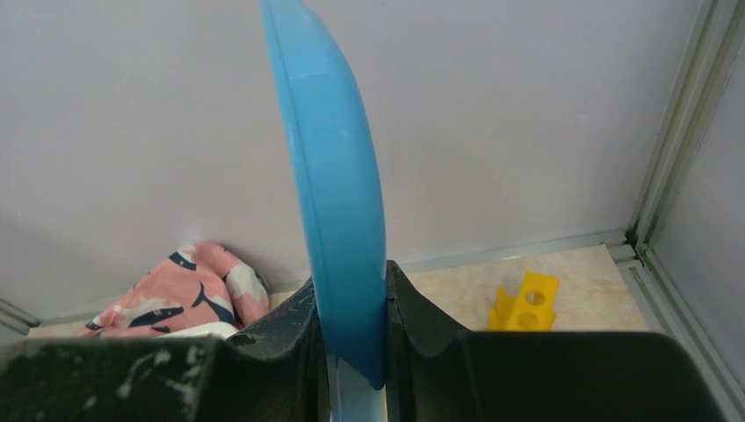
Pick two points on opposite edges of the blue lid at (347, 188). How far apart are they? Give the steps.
Physical size ≈ 1.9 cm
Edges: (299, 198), (378, 183)
Size in pixels = √((378 - 299)² + (198 - 183)²) = 80 px
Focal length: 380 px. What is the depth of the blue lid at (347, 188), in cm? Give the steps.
Depth = focal length × physical size / size in pixels = 380 × 1.9 / 80 = 9.0 cm
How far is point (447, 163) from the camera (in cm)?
51.3
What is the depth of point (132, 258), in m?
0.662
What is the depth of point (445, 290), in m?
0.592
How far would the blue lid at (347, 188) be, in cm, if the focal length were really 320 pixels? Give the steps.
Depth = focal length × physical size / size in pixels = 320 × 1.9 / 80 = 7.6 cm
